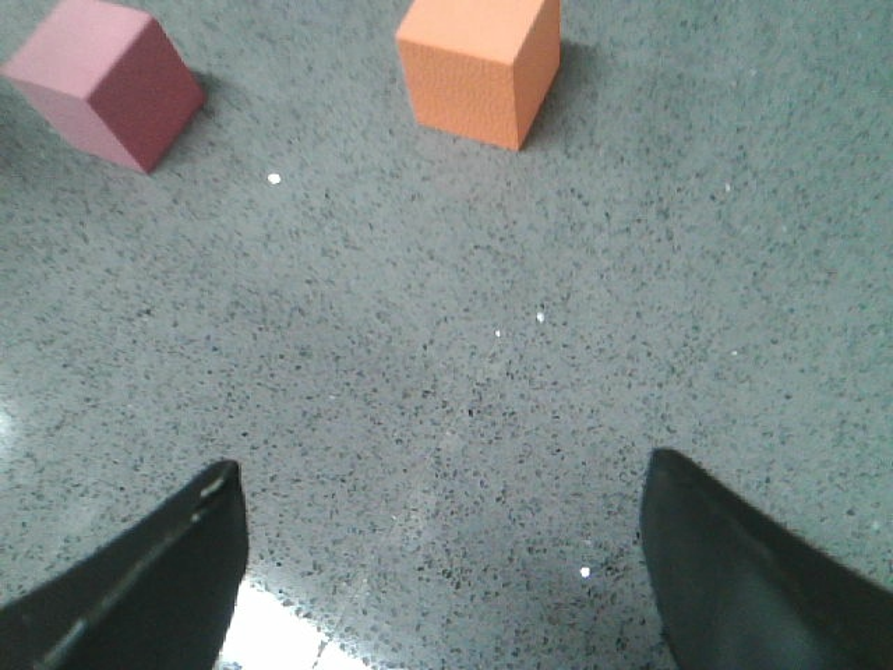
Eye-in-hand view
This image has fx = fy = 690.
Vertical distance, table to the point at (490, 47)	2.4 inches
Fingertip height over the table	6.8 inches
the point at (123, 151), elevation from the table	0.7 inches
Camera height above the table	11.4 inches
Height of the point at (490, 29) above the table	2.4 inches
